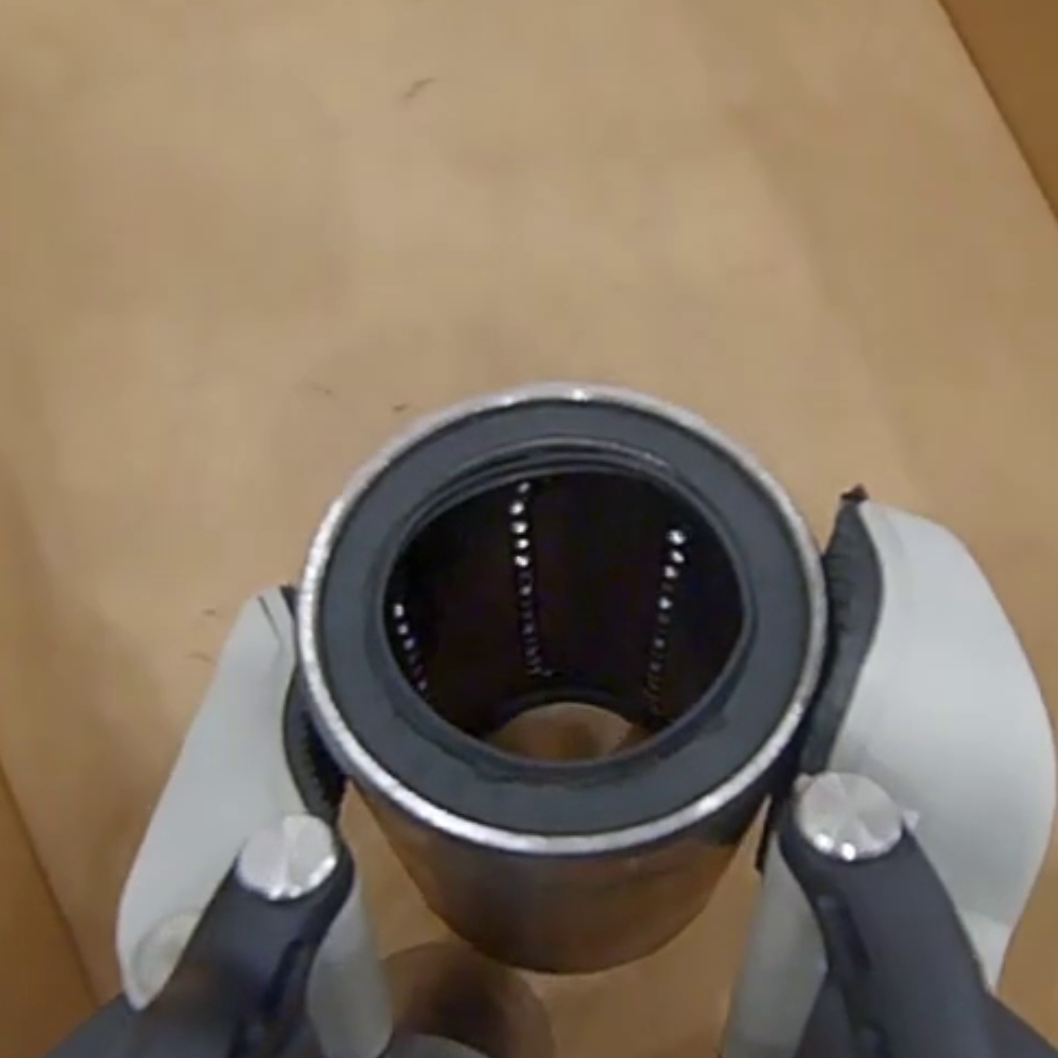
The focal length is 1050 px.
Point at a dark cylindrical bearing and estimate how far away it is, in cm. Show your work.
Position in the image: (552, 882)
Opposite edges: (365, 798), (801, 520)
Apparent size = sqrt((801 - 365)**2 + (798 - 520)**2) = 517 px
Real size ~ 5.2 cm
Distance = focal length * real size / apparent size = 1050 * 5.2 / 517 = 10.6 cm
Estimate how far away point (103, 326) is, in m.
0.175
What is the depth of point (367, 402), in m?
0.175
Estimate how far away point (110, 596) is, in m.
0.171
